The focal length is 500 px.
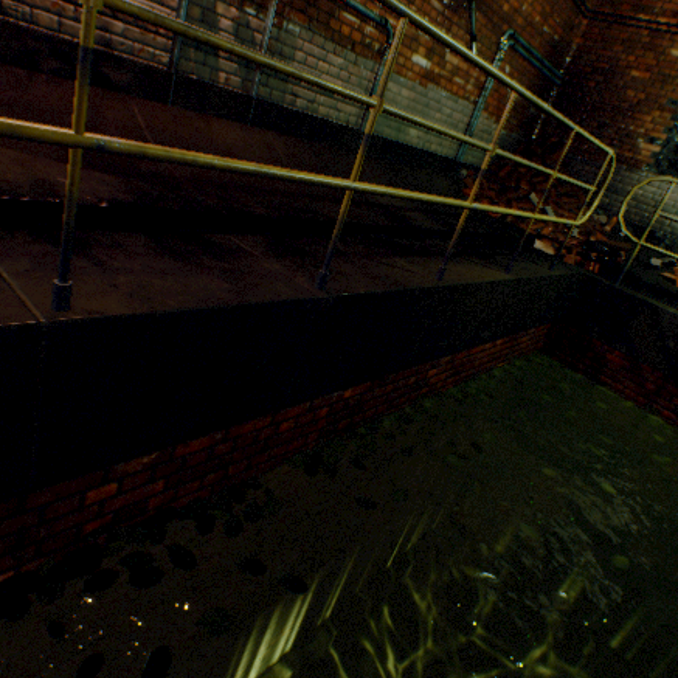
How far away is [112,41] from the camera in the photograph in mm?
3344

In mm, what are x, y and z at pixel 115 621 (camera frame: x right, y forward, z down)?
(-1210, 2782, 1529)

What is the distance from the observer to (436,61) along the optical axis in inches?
225

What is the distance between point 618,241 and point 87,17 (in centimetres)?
799

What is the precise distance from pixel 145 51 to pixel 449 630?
7.29 metres

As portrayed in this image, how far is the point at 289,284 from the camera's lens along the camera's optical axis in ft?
8.26

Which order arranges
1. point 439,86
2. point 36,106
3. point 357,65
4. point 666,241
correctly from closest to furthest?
point 36,106, point 357,65, point 439,86, point 666,241

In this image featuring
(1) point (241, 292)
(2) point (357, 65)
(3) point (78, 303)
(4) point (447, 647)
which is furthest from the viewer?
(4) point (447, 647)

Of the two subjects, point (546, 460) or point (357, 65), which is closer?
point (357, 65)

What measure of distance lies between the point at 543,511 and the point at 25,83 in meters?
7.29

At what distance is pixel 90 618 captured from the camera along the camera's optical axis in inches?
103

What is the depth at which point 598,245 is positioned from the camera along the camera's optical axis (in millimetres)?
6389

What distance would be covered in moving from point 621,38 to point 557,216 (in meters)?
2.93

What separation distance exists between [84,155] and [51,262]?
3.92 ft

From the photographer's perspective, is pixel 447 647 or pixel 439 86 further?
pixel 447 647

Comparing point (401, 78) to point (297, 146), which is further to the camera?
point (401, 78)

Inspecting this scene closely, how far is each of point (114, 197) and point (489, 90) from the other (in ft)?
19.2

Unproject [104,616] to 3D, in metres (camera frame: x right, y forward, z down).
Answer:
(-1.23, 2.69, 1.45)

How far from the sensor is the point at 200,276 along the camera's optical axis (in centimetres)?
226

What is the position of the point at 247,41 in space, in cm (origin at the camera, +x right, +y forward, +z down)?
(-74, 399, -242)

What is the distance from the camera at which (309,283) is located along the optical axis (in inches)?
104

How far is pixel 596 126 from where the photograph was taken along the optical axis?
7.78 meters

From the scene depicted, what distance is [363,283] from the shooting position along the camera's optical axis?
292 centimetres
